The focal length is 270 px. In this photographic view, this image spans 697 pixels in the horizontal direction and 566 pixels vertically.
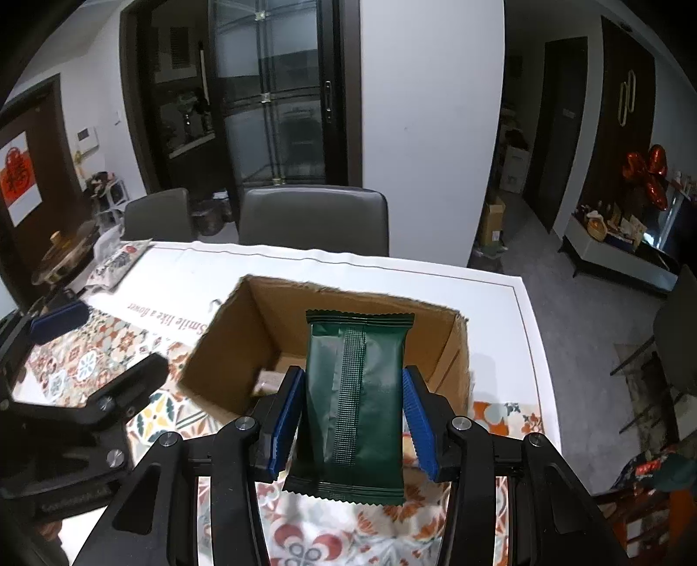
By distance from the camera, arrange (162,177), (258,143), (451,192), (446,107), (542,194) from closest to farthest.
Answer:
1. (446,107)
2. (451,192)
3. (258,143)
4. (162,177)
5. (542,194)

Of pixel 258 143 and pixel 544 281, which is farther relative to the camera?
pixel 544 281

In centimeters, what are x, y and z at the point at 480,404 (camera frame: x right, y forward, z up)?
(17.4, 31.8, -14.3)

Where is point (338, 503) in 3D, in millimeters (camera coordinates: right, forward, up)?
(-16, 239, -229)

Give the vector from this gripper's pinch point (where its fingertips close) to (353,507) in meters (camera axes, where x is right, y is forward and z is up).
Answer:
(0.000, 0.106, -0.196)

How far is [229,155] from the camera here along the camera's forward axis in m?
1.283

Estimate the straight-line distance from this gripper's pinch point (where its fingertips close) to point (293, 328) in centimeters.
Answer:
20.7

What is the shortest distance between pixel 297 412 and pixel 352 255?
48.5 centimetres

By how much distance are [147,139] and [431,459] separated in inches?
85.63

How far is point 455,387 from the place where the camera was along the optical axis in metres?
0.207

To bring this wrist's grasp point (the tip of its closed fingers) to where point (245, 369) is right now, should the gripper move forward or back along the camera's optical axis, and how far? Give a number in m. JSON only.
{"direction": "forward", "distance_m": 0.168}

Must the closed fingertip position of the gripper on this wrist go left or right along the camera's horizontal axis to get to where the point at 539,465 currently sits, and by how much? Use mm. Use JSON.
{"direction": "right", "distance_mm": 52}

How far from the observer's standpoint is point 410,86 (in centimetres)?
82.2

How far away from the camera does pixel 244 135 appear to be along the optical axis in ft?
3.923

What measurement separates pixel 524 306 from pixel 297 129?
1.278 meters

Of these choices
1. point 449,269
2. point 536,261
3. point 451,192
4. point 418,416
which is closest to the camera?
point 418,416

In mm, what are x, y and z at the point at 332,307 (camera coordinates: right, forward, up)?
(-21, 273, -7)

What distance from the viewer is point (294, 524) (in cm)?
21.8

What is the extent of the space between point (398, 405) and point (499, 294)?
456 millimetres

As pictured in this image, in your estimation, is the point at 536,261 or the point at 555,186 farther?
the point at 555,186

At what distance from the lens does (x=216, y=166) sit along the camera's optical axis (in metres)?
2.075

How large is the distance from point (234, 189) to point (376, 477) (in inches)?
67.27

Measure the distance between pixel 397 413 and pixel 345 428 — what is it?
0.071ft

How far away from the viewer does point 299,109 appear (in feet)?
3.489

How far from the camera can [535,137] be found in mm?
2129

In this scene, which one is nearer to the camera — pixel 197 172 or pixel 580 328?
pixel 580 328

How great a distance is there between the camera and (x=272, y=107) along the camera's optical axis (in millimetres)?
1068
